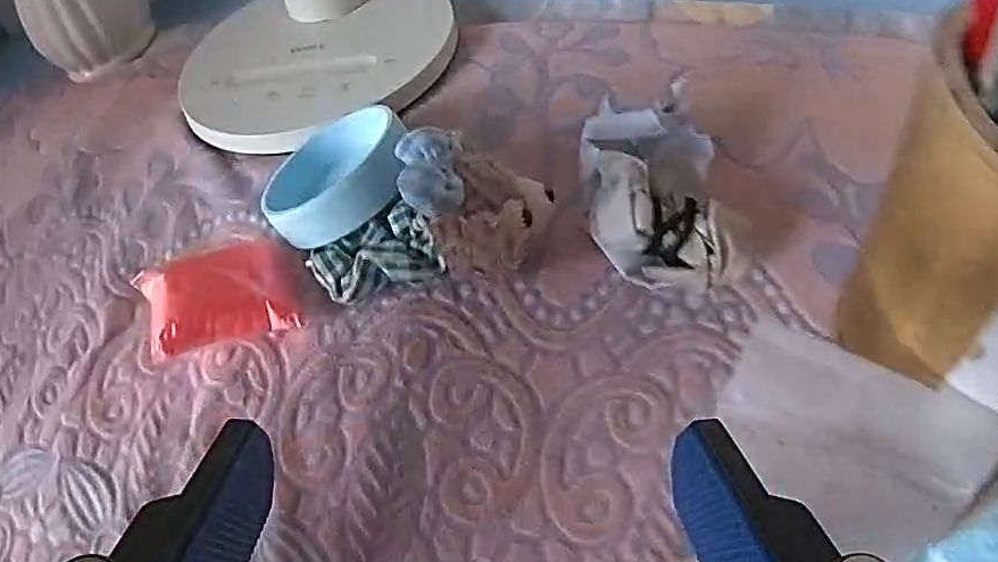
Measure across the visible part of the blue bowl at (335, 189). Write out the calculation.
Physical size ≈ 6.6 cm
Opposite edges: (273, 232), (405, 127)
Size in pixels = √((405 − 273)² + (232 − 127)²) = 169 px
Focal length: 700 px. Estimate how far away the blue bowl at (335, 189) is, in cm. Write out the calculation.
Distance = focal length × physical size ÷ size in pixels = 700 × 6.6 ÷ 169 = 27.3 cm
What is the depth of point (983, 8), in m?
0.125
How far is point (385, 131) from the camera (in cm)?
27.2
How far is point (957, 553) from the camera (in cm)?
13.8
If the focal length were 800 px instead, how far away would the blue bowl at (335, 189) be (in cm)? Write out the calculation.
Distance = focal length × physical size ÷ size in pixels = 800 × 6.6 ÷ 169 = 31.2 cm
